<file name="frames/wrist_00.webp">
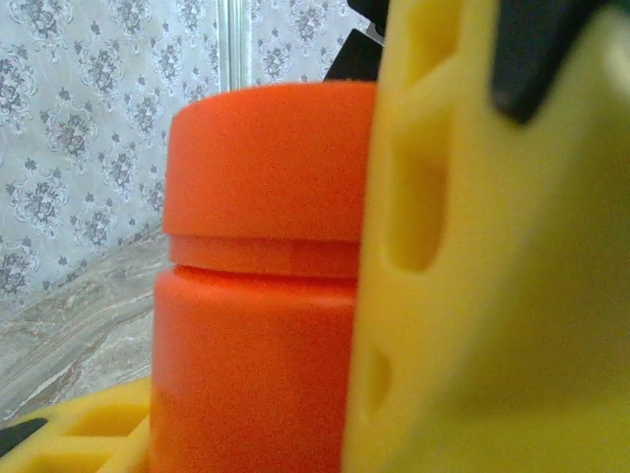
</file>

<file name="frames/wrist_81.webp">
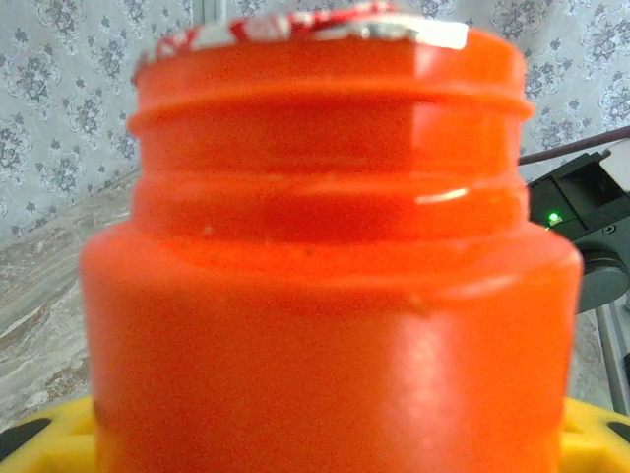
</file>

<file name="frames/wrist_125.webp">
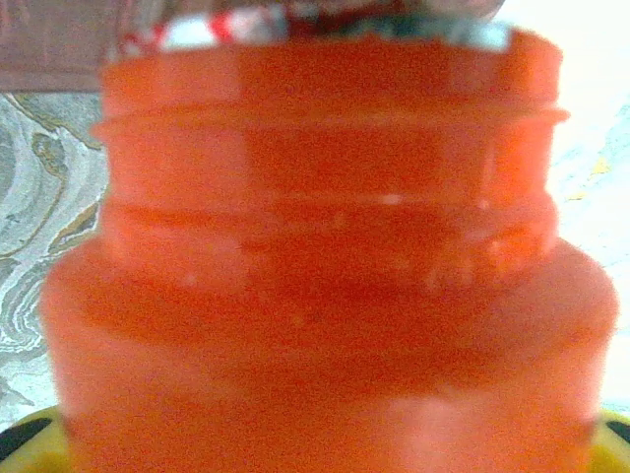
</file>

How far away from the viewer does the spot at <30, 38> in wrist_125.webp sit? Somewhere near 7.0 centimeters.
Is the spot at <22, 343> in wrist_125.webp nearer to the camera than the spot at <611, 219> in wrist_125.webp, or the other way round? The spot at <611, 219> in wrist_125.webp, it seems.
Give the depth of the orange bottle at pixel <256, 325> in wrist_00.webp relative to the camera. It's roughly 4.4 centimeters from the lens.
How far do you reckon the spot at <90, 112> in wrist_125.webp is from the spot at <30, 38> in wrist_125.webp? They're about 1.5 centimeters apart.
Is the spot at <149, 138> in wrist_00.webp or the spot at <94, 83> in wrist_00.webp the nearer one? The spot at <94, 83> in wrist_00.webp sits closer.
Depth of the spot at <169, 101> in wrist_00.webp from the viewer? The camera is 58.8 centimeters from the spot at <169, 101> in wrist_00.webp.
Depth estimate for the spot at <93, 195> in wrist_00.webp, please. I'd estimate 50.3 centimeters.
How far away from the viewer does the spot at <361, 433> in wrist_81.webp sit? About 4.8 centimeters from the camera.
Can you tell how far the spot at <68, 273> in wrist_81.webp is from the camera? The spot at <68, 273> in wrist_81.webp sits about 44.4 centimeters away.
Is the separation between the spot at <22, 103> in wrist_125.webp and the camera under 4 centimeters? no
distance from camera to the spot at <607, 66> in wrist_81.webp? 49.6 centimeters or so.
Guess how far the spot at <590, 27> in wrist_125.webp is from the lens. Looks like 7.0 centimeters.
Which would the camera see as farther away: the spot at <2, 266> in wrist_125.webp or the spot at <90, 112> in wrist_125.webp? The spot at <2, 266> in wrist_125.webp is further.
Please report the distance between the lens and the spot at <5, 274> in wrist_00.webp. Around 42.5 centimeters.
